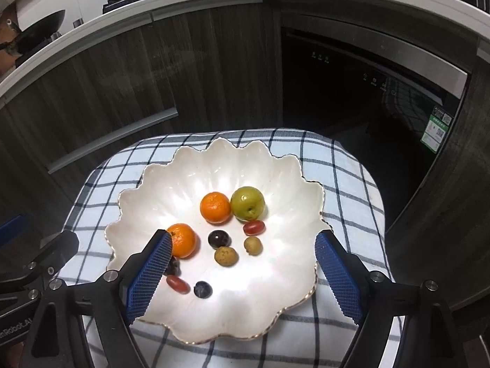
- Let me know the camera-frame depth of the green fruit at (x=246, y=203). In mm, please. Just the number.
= 275
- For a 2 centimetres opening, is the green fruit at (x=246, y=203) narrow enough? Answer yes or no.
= no
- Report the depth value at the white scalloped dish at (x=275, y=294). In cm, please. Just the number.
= 21
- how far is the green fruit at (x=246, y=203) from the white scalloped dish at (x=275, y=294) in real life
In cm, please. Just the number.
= 12
